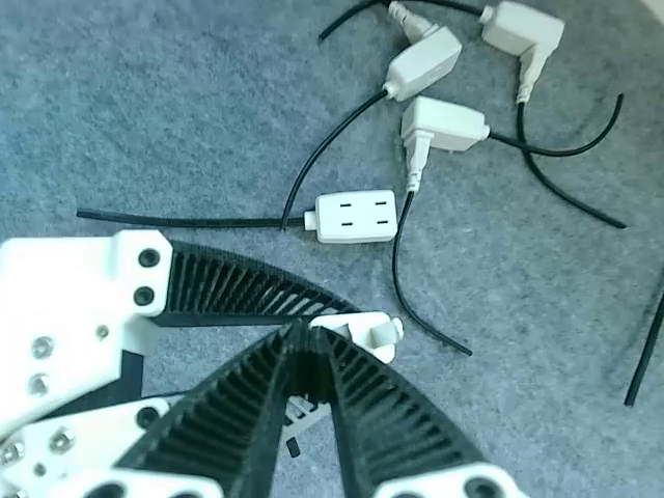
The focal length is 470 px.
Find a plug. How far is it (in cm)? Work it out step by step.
Position in the image: (360, 217)
Opposite edges: (305, 220), (395, 214)
Size in the image = √((395 - 305)² + (220 - 214)²) = 90 px
True size ≈ 5.5 cm
Distance from the camera = focal length · true size / size in the image = 470 · 5.5 / 90 = 28.7 cm
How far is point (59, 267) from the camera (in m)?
0.112
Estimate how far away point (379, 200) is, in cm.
28.4
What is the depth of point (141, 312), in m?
0.121
